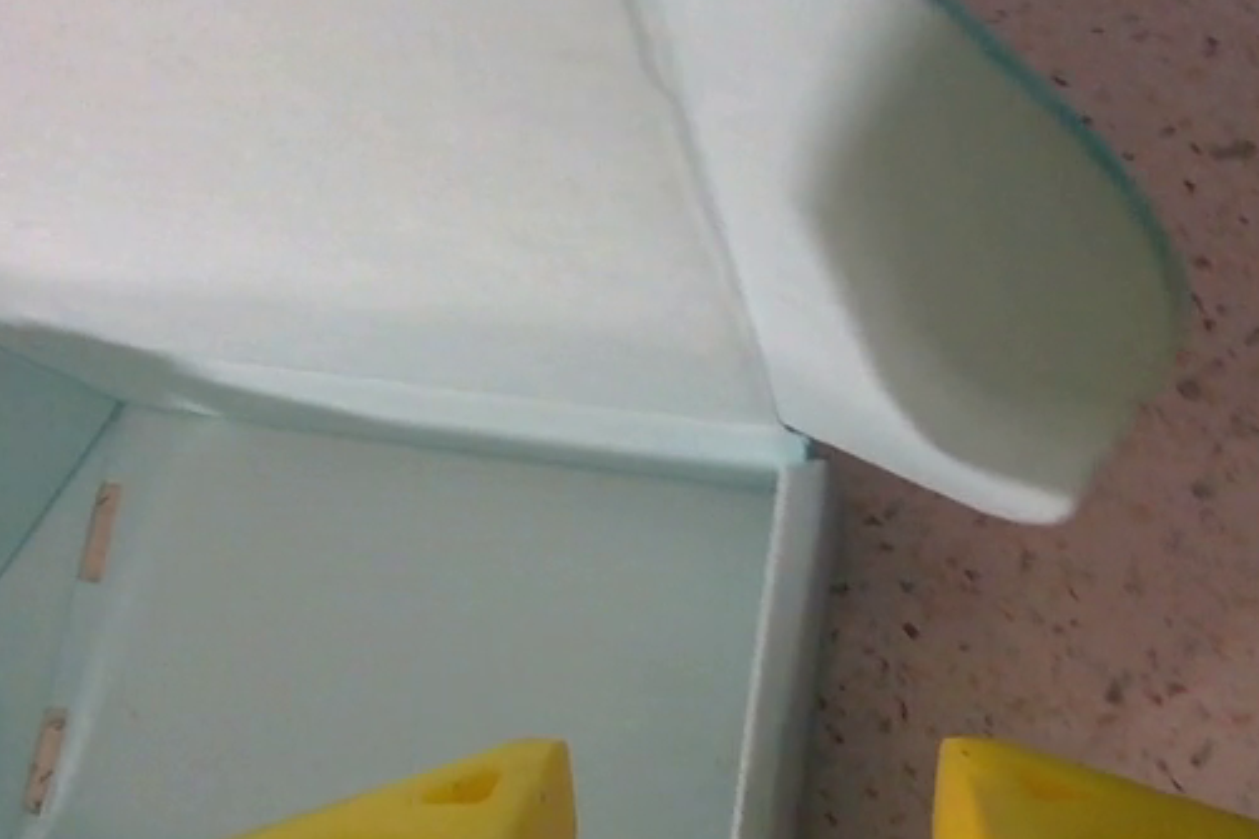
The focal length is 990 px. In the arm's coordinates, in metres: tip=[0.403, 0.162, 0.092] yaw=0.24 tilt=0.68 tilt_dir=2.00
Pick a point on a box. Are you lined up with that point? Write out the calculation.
Box: at (378, 498)
Spot straight below the gripper: (815, 720)
Offset right in the image ≈ -0.085 m
Offset up in the image ≈ 0.040 m
Image right, in the arm's axes = (cos(yaw), sin(yaw)) = (cos(0.24), sin(0.24)) = (0.971, 0.238)
Image up, in the arm's axes = (-sin(yaw), cos(yaw)) = (-0.238, 0.971)
Move = offset right * image right + offset up * image up = -0.085 * (0.971, 0.238) + 0.040 * (-0.238, 0.971) = (-0.092, 0.019) m
Goal = tip + move = (0.403, 0.162) + (-0.092, 0.019) = (0.311, 0.181) m
Distance to move = sqrt((-0.092)^2 + 0.019^2) = 0.094 m
Lined up (within 0.02 m)? 0.094 >= 0.02, so no
